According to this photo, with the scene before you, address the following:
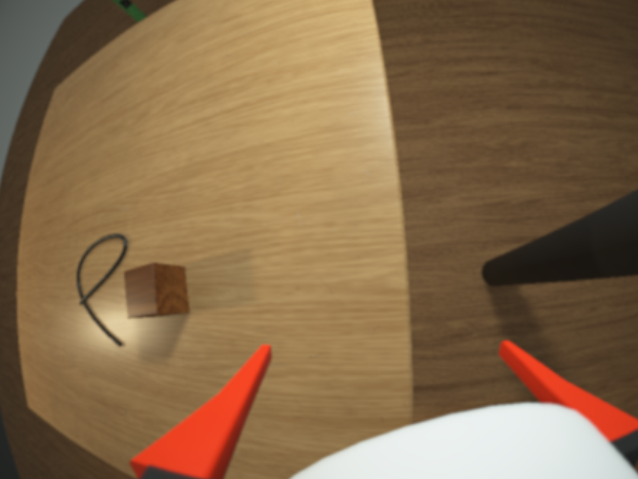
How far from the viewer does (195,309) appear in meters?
0.265

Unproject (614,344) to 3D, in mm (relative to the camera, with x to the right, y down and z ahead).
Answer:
(1026, 354, 699)

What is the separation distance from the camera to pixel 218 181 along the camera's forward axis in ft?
0.911

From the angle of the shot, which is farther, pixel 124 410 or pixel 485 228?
pixel 485 228

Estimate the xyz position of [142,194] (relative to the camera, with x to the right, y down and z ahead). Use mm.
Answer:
(-198, -52, 312)

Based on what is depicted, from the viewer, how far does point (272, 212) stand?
0.255 meters

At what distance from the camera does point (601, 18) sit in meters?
0.832

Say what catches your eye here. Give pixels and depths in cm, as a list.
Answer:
- cube (156, 290): 23.2 cm

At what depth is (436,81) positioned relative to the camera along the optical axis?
1.050m

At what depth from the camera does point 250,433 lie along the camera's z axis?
9.09 inches

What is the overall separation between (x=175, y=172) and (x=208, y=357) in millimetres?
186

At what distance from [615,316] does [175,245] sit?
1.270m

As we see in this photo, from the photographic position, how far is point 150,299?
23.0 centimetres

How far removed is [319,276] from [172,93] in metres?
0.290

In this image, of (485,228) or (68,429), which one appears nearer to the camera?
(68,429)

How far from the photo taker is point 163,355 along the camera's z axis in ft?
0.886

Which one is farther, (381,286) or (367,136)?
(367,136)

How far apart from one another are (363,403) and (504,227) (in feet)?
3.005
